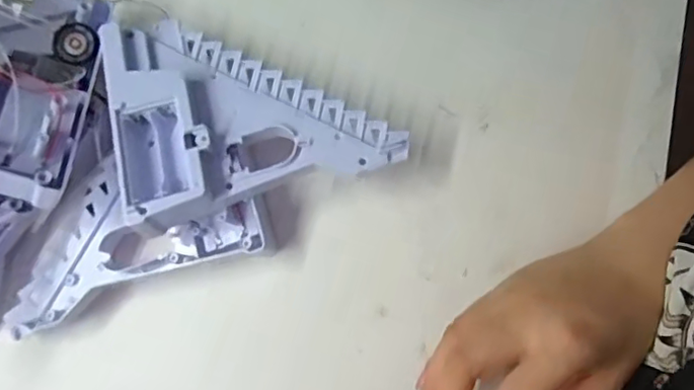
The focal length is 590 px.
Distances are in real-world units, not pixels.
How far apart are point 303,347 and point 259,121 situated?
137 millimetres

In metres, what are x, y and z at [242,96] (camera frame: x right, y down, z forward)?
(-0.061, -0.060, 0.365)

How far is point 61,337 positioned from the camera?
0.394m

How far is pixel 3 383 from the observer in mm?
395

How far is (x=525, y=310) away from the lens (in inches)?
10.86

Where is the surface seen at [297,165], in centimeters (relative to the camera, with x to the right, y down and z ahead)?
(-2.7, -1.7, 34.6)

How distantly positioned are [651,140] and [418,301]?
0.179 metres

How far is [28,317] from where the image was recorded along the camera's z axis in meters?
0.379

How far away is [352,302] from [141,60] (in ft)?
0.640

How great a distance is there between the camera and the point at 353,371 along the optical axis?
1.174 feet

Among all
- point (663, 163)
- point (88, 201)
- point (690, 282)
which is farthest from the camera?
point (88, 201)

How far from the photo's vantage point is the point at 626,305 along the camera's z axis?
27.6cm

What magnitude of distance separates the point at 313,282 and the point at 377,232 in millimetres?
49

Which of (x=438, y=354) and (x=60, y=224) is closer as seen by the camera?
(x=438, y=354)

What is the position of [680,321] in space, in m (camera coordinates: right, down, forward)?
(0.164, 0.063, 0.273)

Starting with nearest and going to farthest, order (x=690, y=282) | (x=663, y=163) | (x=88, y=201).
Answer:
(x=690, y=282) → (x=663, y=163) → (x=88, y=201)

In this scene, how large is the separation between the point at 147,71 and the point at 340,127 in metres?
0.119

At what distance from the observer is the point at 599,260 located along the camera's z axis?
300 millimetres

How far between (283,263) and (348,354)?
0.222 feet

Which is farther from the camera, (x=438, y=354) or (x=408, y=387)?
(x=408, y=387)

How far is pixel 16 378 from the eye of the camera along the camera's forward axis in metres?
0.394

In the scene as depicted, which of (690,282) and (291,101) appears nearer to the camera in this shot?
(690,282)

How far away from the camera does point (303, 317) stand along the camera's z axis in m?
0.367
